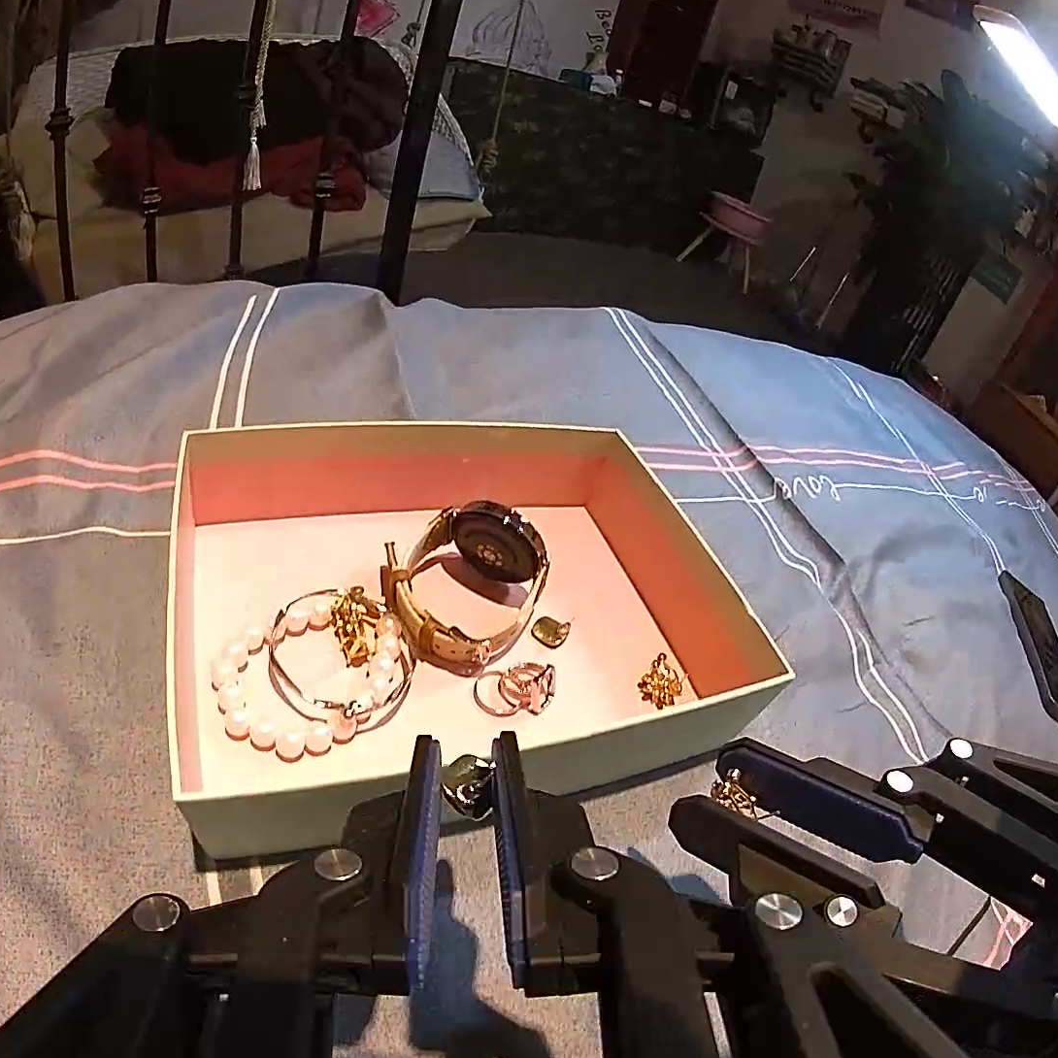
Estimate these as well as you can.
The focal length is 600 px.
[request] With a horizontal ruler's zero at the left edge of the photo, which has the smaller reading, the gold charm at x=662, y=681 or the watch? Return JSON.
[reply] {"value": "the watch"}
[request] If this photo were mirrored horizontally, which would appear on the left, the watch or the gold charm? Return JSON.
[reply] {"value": "the gold charm"}
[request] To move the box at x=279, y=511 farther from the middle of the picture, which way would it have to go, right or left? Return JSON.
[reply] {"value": "left"}
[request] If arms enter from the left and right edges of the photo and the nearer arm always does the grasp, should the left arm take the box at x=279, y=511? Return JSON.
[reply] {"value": "yes"}
